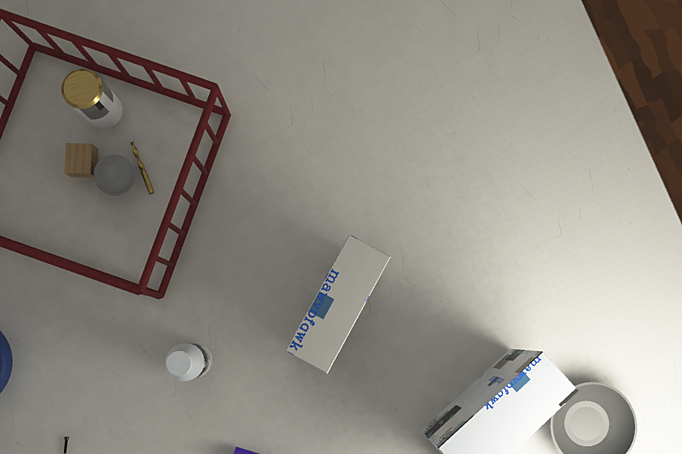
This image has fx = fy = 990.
farther-by the surface at [364, 19] vs the bottle at [188, 361]: 0.21 m.
further back: the box at [501, 406] or the ball at [114, 174]: The ball.
depth reading for the bowl at [594, 422]: 1.36 m.
the surface at [91, 379] depth estimate: 1.36 m.
the surface at [447, 276] observed depth: 1.38 m.
camera-to-surface at [137, 10] distance: 1.42 m.
depth at the surface at [175, 349]: 1.25 m.
the surface at [104, 162] distance to camera: 1.34 m.
